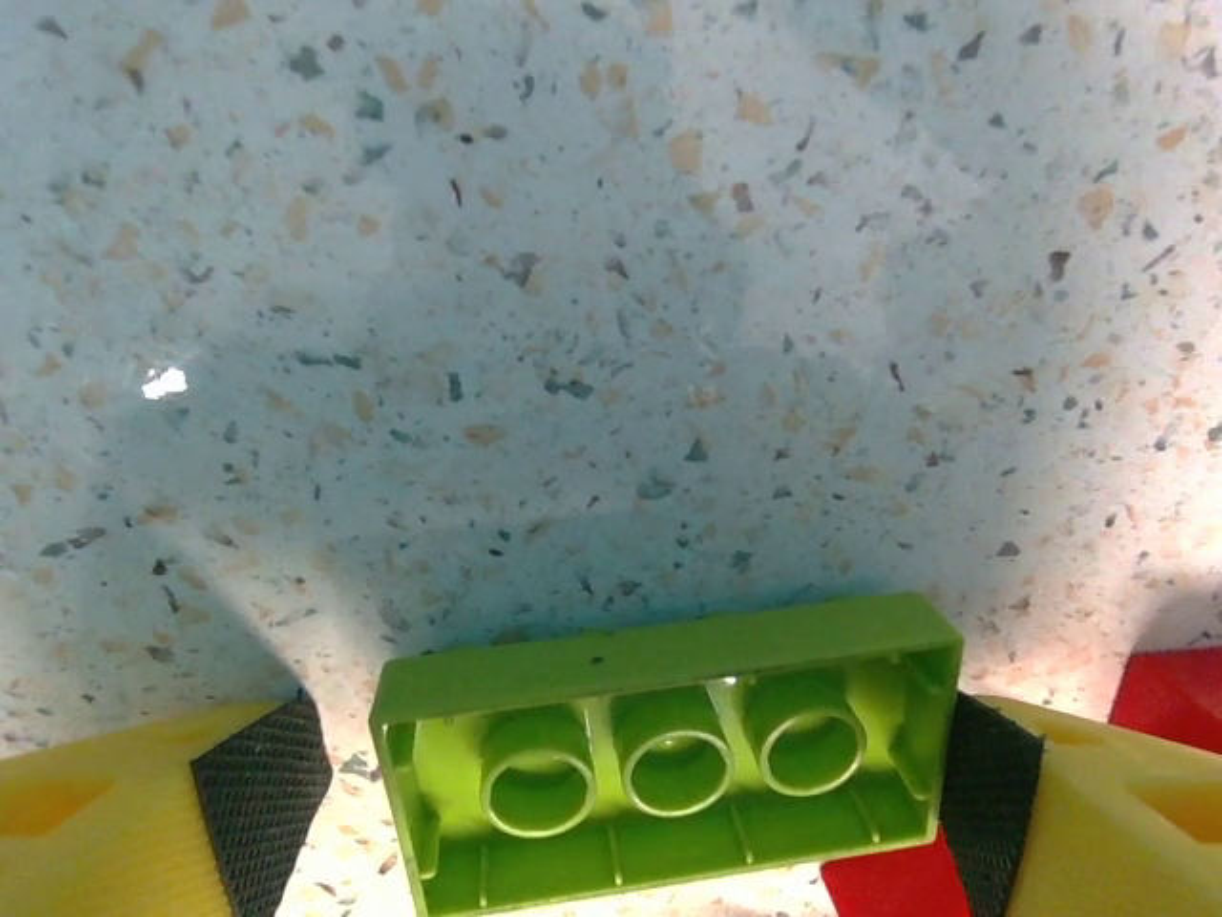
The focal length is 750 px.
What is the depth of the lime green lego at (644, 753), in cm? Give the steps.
Physical span ≈ 6.4 cm
Edges: (389, 793), (951, 707)
Span in the image = √((951 − 389)² + (793 − 707)²) = 569 px
Distance = focal length × physical span / span in the image = 750 × 6.4 / 569 = 8.4 cm
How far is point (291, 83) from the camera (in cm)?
6.5
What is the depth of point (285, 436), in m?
0.077
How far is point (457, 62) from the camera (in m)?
0.066
